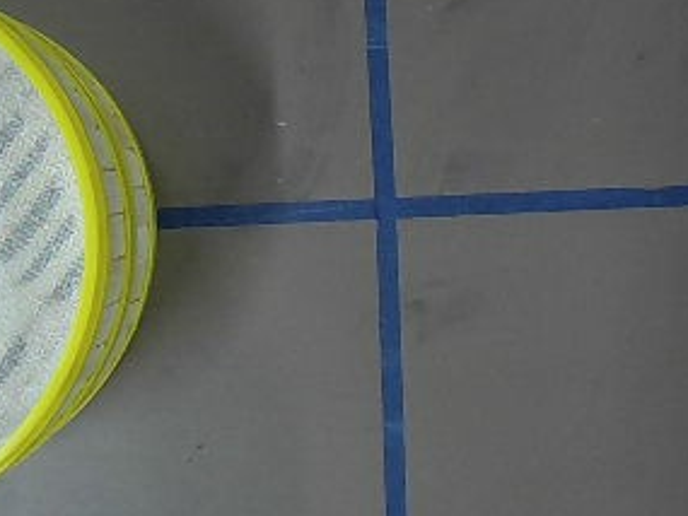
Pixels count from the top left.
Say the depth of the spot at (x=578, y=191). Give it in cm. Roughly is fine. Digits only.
53
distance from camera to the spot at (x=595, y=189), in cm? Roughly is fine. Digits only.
53
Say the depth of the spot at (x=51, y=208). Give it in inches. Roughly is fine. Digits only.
17
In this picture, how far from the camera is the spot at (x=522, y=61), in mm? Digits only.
523
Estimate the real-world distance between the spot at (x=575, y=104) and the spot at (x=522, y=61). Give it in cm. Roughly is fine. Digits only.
3
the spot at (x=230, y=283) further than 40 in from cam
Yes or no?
no
